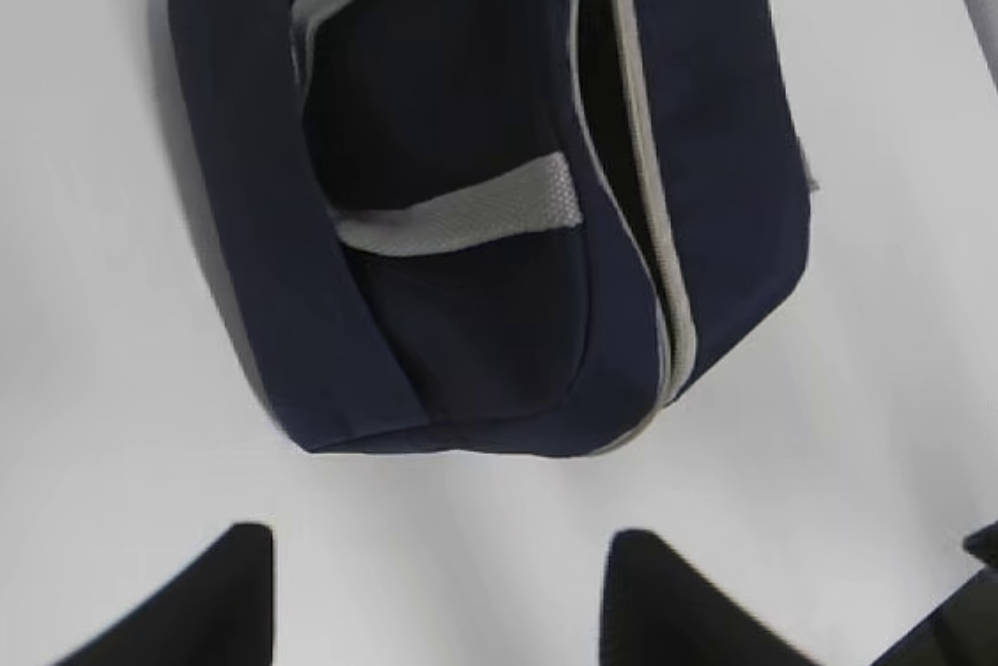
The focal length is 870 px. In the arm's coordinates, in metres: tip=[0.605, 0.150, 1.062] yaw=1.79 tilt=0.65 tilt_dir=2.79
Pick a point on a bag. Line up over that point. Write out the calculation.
Bag: at (508, 209)
Spot straight below the gripper: (186, 556)
Gap right in the image: about 0.061 m
Gap up in the image: about 0.103 m
Image right, in the arm's axes = (cos(yaw), sin(yaw)) = (cos(1.79), sin(1.79)) = (-0.217, 0.976)
Image up, in the arm's axes = (-sin(yaw), cos(yaw)) = (-0.976, -0.217)
Move = gap right * image right + gap up * image up = 0.061 * (-0.217, 0.976) + 0.103 * (-0.976, -0.217) = (-0.114, 0.037) m
New position = tip + move = (0.605, 0.150) + (-0.114, 0.037) = (0.491, 0.187) m
Length of the move = sqrt((-0.114)^2 + 0.037^2) = 0.120 m
Lined up before the move (within 0.02 m)? 0.120 >= 0.02, so no
